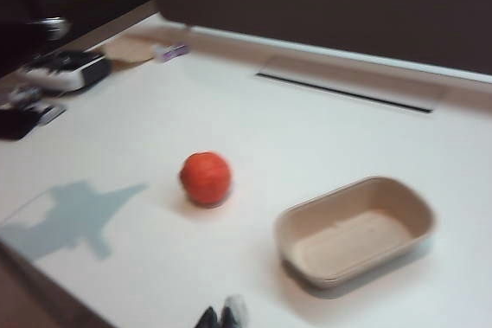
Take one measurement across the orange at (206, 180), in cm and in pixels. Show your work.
Physical size ≈ 7.4 cm
Opposite edges: (180, 180), (232, 180)
Size in the image = 232 - 180 = 52 px
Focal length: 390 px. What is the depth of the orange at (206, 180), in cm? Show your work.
Depth = focal length * physical size / size in the image = 390 * 7.4 / 52 = 55.5 cm
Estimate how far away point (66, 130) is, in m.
0.78
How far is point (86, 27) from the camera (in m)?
2.57
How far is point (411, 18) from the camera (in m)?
0.72
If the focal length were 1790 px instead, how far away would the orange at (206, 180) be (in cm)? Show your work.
Depth = focal length * physical size / size in the image = 1790 * 7.4 / 52 = 254.7 cm
